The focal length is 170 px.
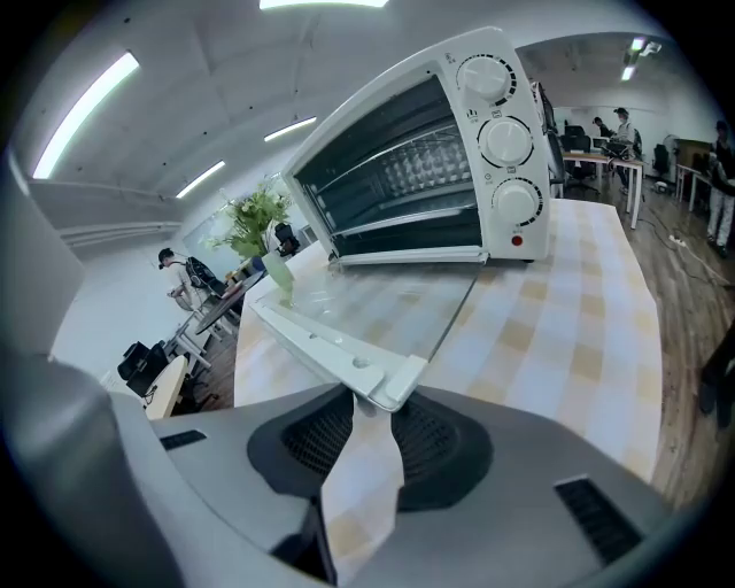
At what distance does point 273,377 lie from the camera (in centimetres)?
24.7

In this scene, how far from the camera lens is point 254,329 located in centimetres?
42.8

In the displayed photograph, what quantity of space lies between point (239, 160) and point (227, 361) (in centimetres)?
552.4

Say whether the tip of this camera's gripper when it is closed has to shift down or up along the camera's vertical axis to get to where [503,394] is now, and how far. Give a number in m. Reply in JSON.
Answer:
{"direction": "down", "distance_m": 0.027}

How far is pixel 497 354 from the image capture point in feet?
0.451

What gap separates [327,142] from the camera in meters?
0.221

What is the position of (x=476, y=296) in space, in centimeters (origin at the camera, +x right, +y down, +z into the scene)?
(13.0, 0.0, 20.1)

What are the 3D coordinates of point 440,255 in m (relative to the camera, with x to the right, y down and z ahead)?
(0.102, -0.063, 0.250)

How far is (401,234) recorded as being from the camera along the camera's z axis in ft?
1.012

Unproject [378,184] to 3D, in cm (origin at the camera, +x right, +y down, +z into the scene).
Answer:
(1.7, -34.8, 48.2)

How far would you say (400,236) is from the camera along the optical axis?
310 mm

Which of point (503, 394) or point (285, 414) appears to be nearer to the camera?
point (285, 414)

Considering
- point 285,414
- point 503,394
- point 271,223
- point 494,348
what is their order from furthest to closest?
point 271,223 > point 494,348 > point 503,394 > point 285,414

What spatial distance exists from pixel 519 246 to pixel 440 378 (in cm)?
17.9

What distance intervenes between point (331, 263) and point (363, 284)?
5.28 inches

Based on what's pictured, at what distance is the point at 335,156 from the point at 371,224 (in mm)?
141

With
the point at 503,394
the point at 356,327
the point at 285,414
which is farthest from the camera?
the point at 356,327

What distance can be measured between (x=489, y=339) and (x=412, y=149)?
1.533 feet

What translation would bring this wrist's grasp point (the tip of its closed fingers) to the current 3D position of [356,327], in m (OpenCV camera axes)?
(-0.017, -0.006, 0.150)

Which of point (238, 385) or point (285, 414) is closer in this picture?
point (285, 414)

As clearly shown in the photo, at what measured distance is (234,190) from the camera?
391.6 cm

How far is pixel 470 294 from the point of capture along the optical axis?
0.686ft

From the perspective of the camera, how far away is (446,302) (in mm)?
218

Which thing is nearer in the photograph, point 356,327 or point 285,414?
point 285,414

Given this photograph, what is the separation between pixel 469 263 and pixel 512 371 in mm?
183

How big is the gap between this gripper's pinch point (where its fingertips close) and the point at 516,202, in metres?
0.213

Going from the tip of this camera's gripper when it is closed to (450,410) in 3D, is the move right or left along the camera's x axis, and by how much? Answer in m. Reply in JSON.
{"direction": "right", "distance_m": 0.042}
